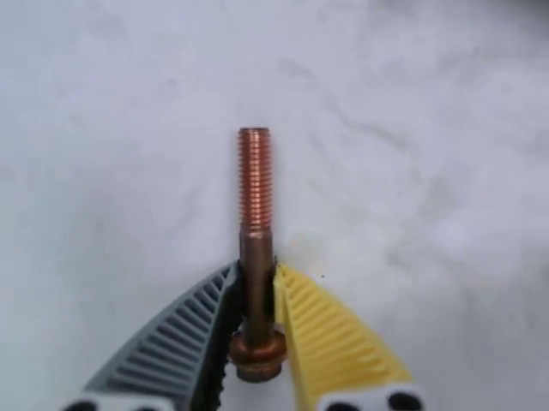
From the look of it, the copper bolt at pixel (255, 223) is 11.5 centimeters from the camera.
From the look of it, pixel (122, 112) is 12.0 centimeters from the camera.
From the look of it, pixel (392, 72) is 10.6 centimeters from the camera.
